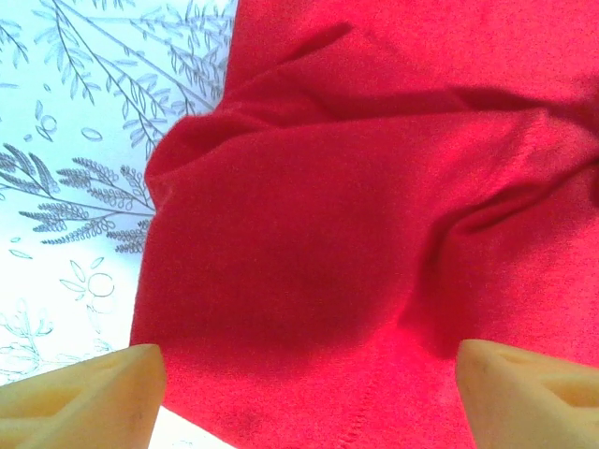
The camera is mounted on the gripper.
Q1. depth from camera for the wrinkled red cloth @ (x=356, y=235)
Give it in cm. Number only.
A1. 11.5

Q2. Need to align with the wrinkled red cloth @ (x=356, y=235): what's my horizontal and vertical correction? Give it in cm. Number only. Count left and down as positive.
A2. (-1.5, -1.9)

